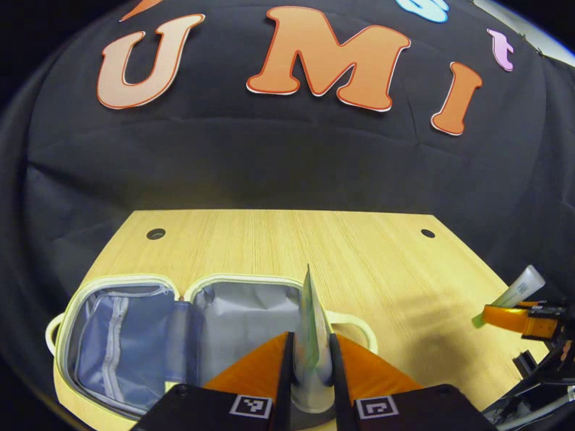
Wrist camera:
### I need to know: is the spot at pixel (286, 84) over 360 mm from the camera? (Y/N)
Y.

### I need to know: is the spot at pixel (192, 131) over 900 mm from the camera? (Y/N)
N.

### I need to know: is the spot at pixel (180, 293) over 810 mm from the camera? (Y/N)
N.

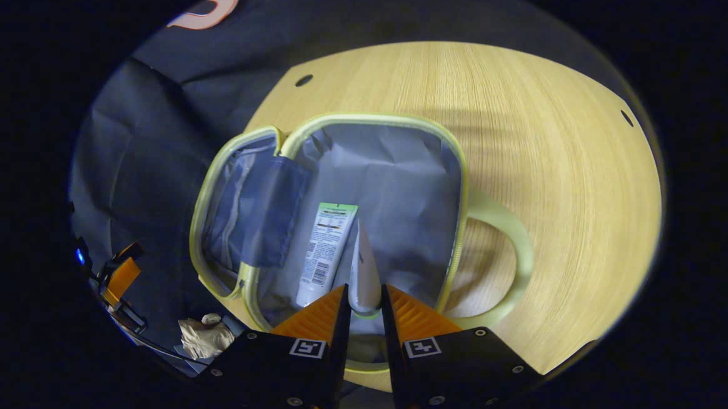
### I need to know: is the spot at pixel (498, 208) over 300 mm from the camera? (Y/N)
N.

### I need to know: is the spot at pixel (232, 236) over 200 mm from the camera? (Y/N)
Y.

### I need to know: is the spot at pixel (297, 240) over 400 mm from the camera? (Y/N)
N.

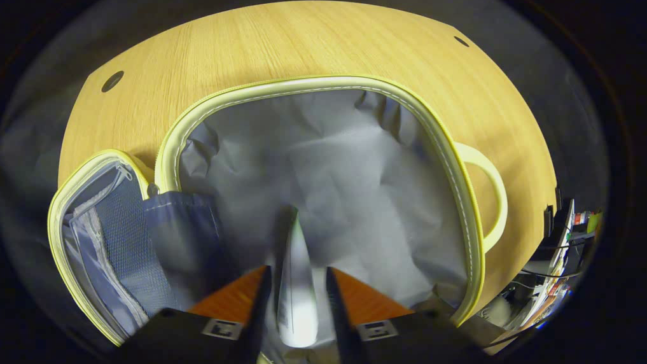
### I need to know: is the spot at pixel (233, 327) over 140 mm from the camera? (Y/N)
N.

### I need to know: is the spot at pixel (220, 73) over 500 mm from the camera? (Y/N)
N.

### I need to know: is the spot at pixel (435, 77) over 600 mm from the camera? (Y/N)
N.

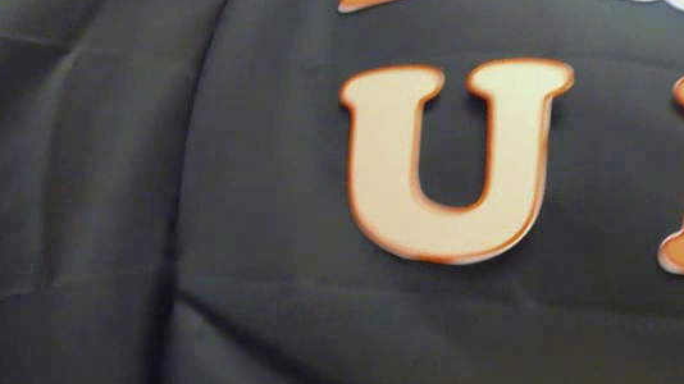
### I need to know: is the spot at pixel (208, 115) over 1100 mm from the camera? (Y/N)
N.

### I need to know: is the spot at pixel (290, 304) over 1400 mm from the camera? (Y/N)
N.

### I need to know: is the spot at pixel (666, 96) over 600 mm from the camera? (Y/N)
N.

